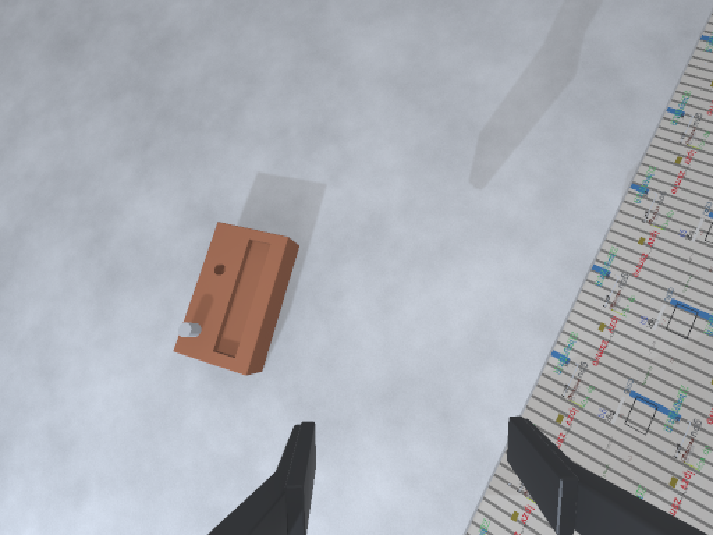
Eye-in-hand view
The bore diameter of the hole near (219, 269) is 8mm.
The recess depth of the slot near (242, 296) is 5mm.
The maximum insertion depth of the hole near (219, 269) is 9mm.
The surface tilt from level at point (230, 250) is 0 degrees.
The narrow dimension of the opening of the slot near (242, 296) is 16mm.
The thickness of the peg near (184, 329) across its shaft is 9mm.
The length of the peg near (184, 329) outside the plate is 10mm.
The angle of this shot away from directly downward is 15 degrees.
